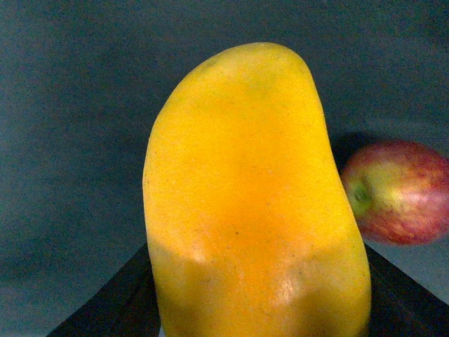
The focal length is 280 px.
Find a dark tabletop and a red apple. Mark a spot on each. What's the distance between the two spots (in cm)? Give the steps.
Dark tabletop: pixel (63, 126), depth ~ 26.8 cm
Red apple: pixel (400, 193), depth ~ 16.9 cm
Gap in the image plane ~ 26.9 cm
Depth gap = 26.8 - 16.9 = 9.9 cm
Straight-line distance = sqrt(gap in the image plane**2 + depth gap**2) = sqrt(26.9**2 + 9.9**2) = 28.7 cm
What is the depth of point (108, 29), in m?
0.29
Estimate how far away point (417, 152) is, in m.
0.17
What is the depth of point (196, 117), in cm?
7.5
